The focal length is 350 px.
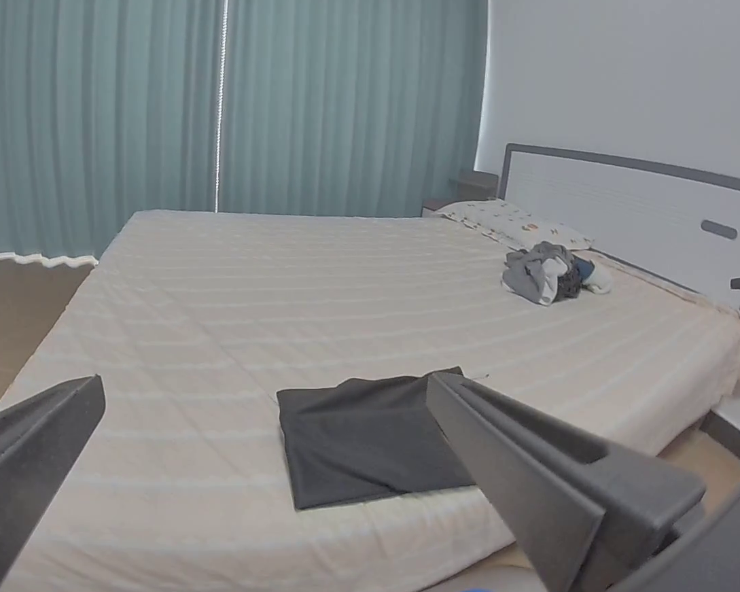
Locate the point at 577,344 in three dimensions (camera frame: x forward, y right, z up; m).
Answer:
(0.843, 0.497, -0.131)

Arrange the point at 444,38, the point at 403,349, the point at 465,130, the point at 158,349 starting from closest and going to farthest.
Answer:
the point at 158,349
the point at 403,349
the point at 444,38
the point at 465,130

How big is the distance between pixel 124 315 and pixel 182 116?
140.8 cm

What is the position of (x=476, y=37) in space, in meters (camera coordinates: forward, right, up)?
(1.934, 0.801, 1.593)

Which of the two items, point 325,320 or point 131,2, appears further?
point 131,2

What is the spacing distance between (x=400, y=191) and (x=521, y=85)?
97.4 centimetres

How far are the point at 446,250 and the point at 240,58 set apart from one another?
1.410 metres

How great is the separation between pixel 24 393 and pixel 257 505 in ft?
1.186

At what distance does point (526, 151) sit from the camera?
1.879 m

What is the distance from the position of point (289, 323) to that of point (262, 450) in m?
0.340

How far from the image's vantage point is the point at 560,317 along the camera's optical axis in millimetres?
972

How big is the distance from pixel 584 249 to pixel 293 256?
1.321 metres

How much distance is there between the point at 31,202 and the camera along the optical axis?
1340 millimetres

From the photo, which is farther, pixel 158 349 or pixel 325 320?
pixel 325 320

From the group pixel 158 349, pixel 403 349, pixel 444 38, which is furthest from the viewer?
pixel 444 38

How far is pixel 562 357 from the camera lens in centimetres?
79.0

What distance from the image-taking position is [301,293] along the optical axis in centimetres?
88.6

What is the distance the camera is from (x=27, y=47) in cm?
93.7

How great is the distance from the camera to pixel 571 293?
43.44 inches

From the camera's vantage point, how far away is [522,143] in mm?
1928

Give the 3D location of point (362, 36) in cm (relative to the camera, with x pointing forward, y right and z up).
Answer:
(166.8, 3.8, 143.3)

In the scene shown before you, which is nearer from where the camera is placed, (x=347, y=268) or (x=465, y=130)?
(x=347, y=268)

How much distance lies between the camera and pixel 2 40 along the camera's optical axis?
840 millimetres
